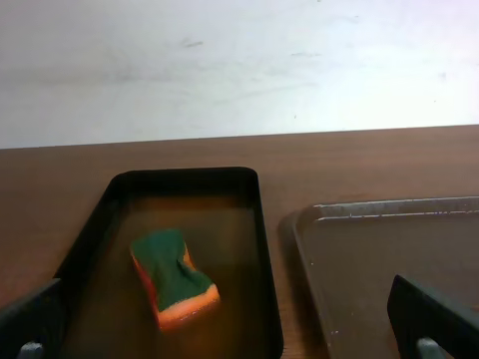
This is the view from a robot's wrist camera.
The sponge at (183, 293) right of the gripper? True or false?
false
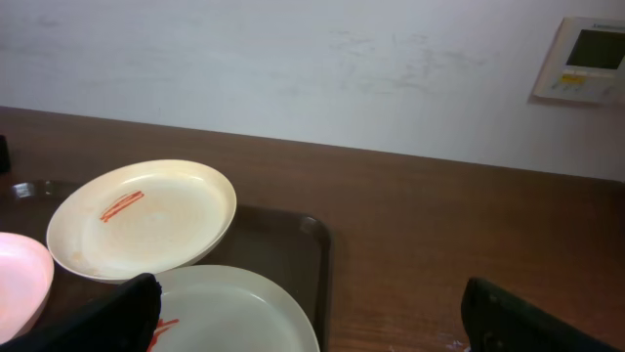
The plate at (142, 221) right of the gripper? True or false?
false
